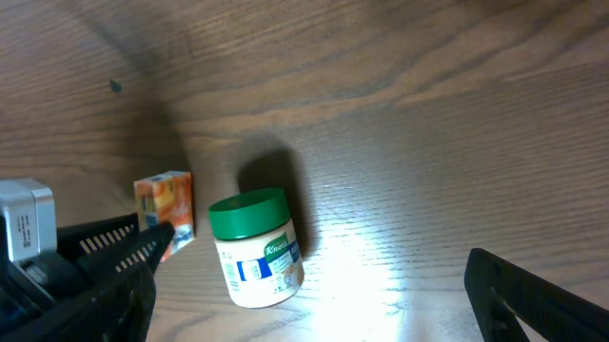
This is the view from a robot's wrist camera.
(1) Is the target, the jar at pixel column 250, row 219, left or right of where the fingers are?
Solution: Left.
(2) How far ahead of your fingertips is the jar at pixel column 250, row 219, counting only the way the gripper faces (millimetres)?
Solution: 122mm.
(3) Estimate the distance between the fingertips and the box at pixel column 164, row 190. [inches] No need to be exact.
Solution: 9in.
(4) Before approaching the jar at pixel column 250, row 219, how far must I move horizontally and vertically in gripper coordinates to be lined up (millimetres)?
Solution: Left 39mm / down 59mm.
